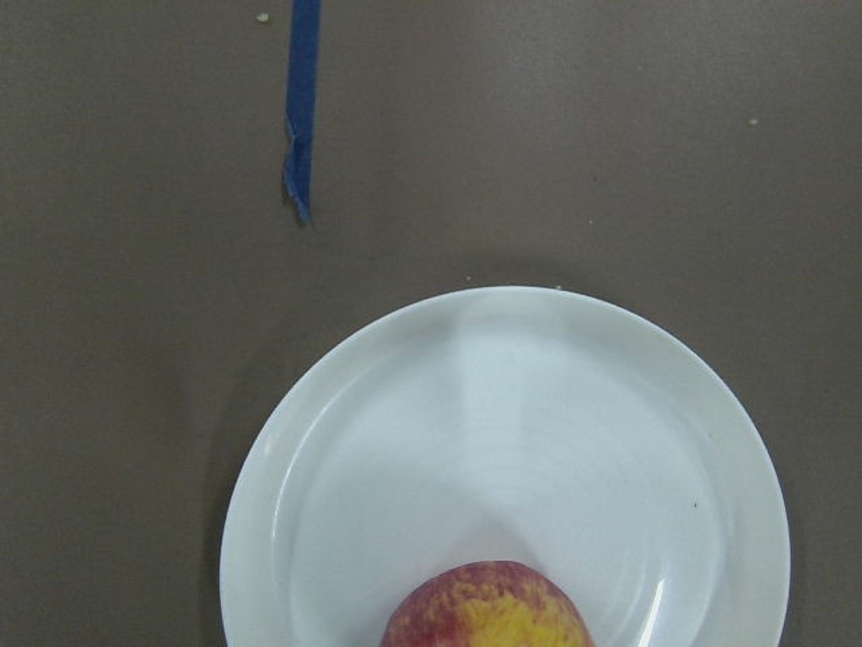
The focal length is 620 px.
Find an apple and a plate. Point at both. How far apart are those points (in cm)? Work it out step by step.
Apple: at (488, 609), depth ≈ 17.8 cm
Plate: at (538, 406), depth ≈ 20.5 cm
Difference in the image plane ≈ 5.8 cm
Depth difference = 20.5 - 17.8 = 2.7 cm
Straight-line distance = sqrt(difference in the image plane^2 + depth difference^2) = sqrt(5.8^2 + 2.7^2) = 6.4 cm
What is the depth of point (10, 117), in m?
0.20
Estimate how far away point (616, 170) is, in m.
0.21
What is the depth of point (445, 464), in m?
0.20
